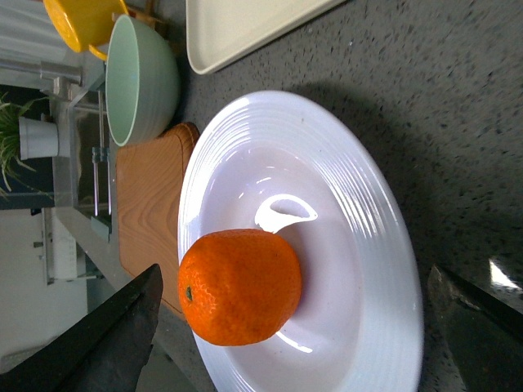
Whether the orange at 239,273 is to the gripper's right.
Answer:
no
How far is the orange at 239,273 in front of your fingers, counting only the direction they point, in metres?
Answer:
The orange at 239,273: 0.053 metres.
